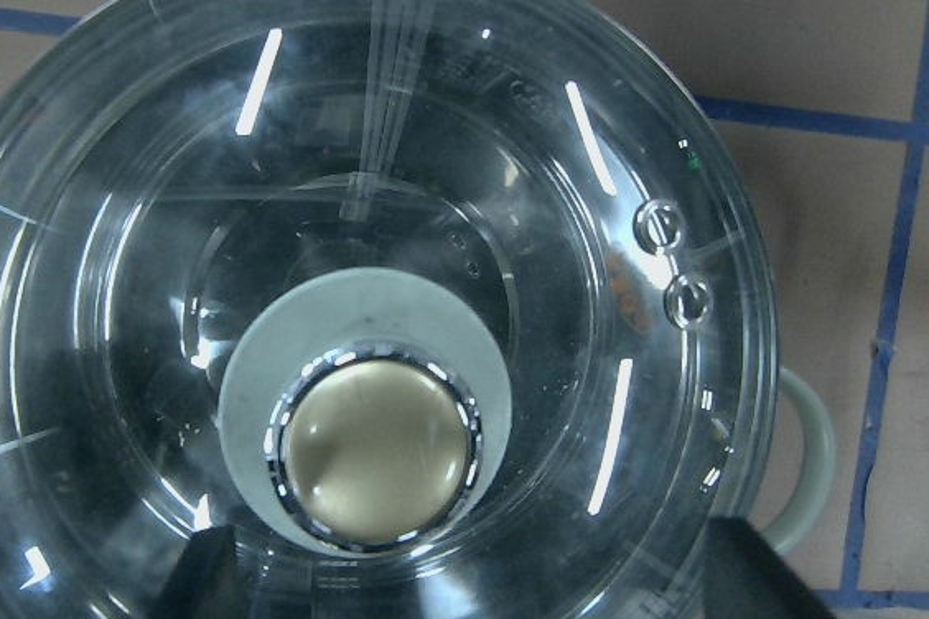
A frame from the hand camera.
Input: Where's the lid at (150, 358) relative to the claw, left or right?
Output: left
Input: For alignment with the lid, how much vertical motion in the tool frame does the gripper need? (Unit: cm)
Output: up 1.3 centimeters
